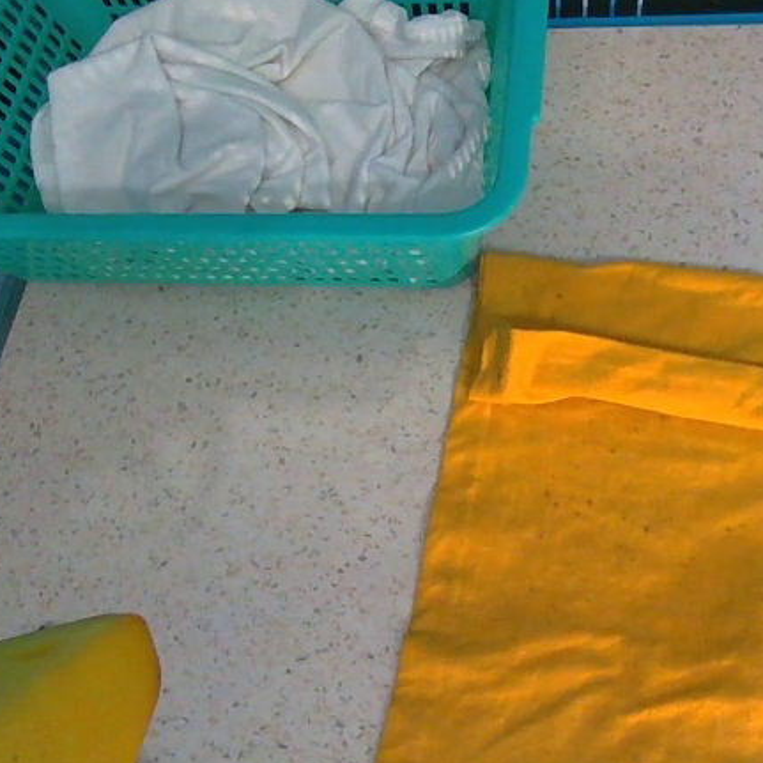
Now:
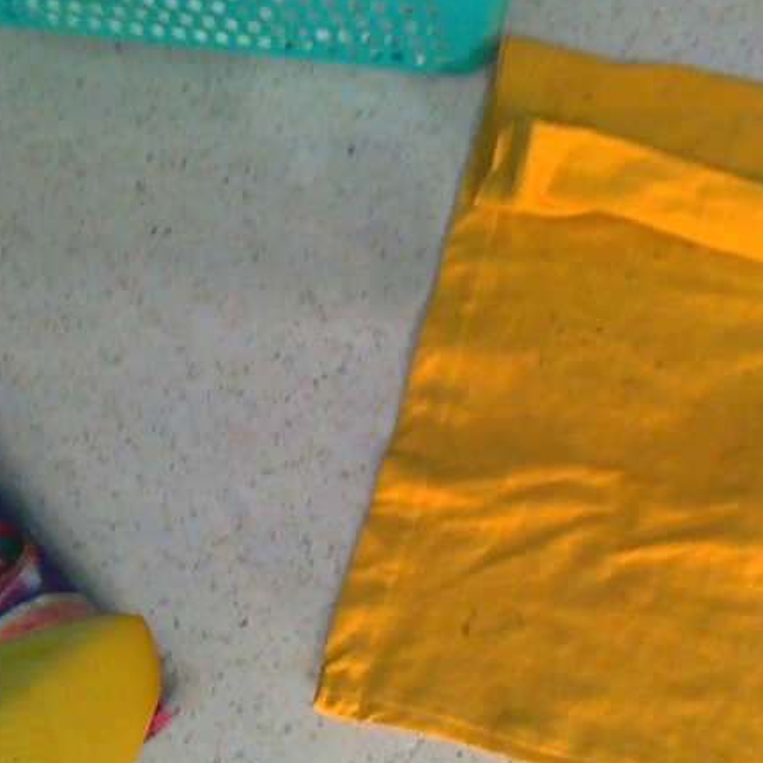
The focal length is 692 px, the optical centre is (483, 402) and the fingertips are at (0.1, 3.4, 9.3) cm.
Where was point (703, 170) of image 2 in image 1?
[662, 353]
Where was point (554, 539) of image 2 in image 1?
[567, 705]
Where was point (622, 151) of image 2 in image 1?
[590, 344]
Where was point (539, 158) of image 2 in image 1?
[520, 357]
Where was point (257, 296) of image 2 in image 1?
[285, 496]
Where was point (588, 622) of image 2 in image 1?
out of view
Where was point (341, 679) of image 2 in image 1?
out of view
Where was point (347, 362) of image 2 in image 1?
[367, 550]
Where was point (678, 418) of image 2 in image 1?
[669, 579]
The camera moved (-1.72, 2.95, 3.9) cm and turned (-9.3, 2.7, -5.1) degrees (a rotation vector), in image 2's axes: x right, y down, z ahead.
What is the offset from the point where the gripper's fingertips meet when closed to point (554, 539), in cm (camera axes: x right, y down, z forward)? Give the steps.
In image 1: (567, 705)
Lens distortion: small
Corrected for the turn = (567, 705) rotated by (9.3, -2.7, 5.1) degrees = (510, 583)
Parallax in x = 510 - 554 = -44 px
Pixels from centre = 510 - 483 = 27 px
Depth = (focal length * move right - pixels from centre * move ahead) / parallax = (692 * (-1.72) - 27 * 3.9) / (-44) = (-1190.24 - 105.3) / (-44) = -1295.54 / (-44) = 29.4 cm
Right of the camera = (x - centre x) * depth / focal length = (554 - 483) * 29.4 / 692 = 3.0 cm
Down from the camera = (y - centre y) * depth / focal length = (539 - 402) * 29.4 / 692 = 5.8 cm
From the fingertips = (right, down, depth) - fingertips = (3.0, 5.8, 29.4) - (0.1, 3.4, 9.3) = (2.9, 2.4, 20.1) cm
Between the fingers? no
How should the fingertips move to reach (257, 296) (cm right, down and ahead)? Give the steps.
In image 1: (285, 496)
Lens distortion: small
Corrected for the turn = (285, 496) rotated by (9.3, -2.7, 5.1) degrees = (248, 364)
Parallax in y = 364 - 296 = 68 px
Pixels from centre = 364 - 402 = -38 px
Depth = (focal length * move down - pixels from centre * move ahead) / parallax = (692 * 2.95 - (-38) * 3.9) / 68 = (2041.4 - (-148.2)) / 68 = 2189.6 / 68 = 32.2 cm
Right of the camera = (x - centre x) * depth / focal length = (257 - 483) * 32.2 / 692 = -10.5 cm
Down from the camera = (y - centre y) * depth / focal length = (296 - 402) * 32.2 / 692 = -4.9 cm
From the fingertips = (right, down, depth) - fingertips = (-10.5, -4.9, 32.2) - (0.1, 3.4, 9.3) = (-10.6, -8.3, 22.9) cm
Between the fingers? no
